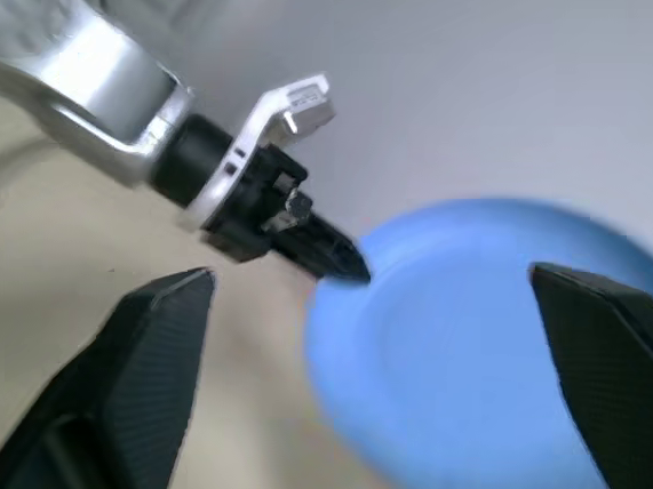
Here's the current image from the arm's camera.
[request] The spot at pixel (137, 466) — depth? Round it.
[reply] Somewhere near 6 centimeters.
[request] Camera-to-spot at pixel (618, 437) range? Round it.
[reply] Looks like 7 centimeters.
[request] For this image, determine the depth of the spot at pixel (287, 99). Round it.
[reply] About 24 centimeters.
[request] Range to the spot at pixel (398, 318)? Round it.
[reply] The depth is 27 centimeters.
[request] How far is it from the spot at pixel (644, 387) over to the spot at pixel (287, 99)? Round it.
[reply] 21 centimeters
[request] Which is nearer in depth, the spot at pixel (103, 477) or the spot at pixel (456, 419)?
[reply] The spot at pixel (103, 477) is nearer the lens.
